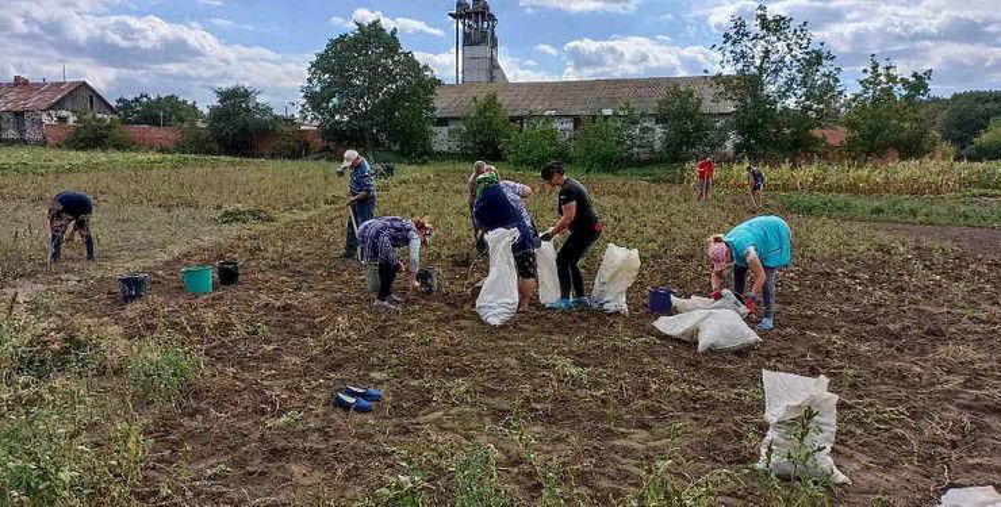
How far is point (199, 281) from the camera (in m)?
7.070
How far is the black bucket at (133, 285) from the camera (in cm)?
665.6
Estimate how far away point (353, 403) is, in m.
4.191
